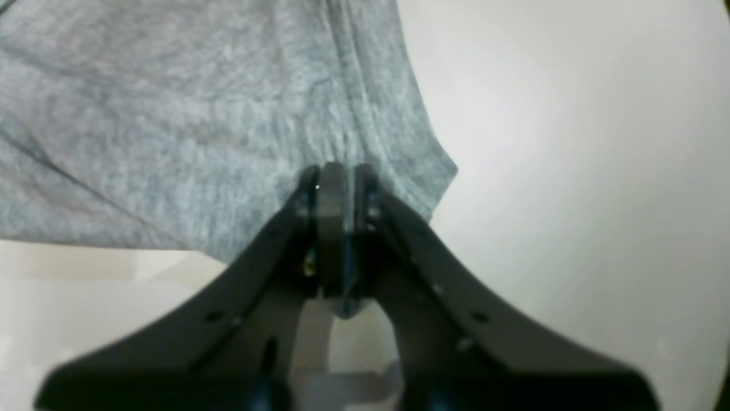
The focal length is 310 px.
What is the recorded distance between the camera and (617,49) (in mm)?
154

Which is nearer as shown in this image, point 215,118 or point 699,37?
point 215,118

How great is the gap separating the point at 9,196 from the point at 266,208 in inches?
3.15

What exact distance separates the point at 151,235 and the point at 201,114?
4.7 cm

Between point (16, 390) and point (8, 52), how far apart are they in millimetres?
118

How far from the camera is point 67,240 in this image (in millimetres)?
105

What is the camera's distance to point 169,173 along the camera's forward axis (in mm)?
111

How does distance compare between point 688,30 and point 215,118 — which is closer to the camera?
point 215,118

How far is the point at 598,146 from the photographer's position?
0.504 ft

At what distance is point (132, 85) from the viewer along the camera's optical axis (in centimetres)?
11.6

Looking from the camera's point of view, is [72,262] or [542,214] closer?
[72,262]

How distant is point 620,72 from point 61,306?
0.260 meters

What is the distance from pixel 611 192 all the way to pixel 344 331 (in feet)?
0.484

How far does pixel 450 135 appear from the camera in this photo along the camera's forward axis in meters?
0.136

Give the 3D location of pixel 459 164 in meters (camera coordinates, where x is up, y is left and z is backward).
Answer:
(0.018, -0.041, -0.138)

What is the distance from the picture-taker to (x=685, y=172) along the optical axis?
0.548ft

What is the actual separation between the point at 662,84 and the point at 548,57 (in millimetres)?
71

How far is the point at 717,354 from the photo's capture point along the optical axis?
0.180 meters

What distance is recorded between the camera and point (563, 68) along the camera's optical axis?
14.7 cm

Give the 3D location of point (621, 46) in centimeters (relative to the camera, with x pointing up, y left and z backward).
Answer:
(8.0, -12.8, -15.4)

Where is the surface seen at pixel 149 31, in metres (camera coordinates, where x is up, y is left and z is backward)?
(0.066, 0.082, -0.117)
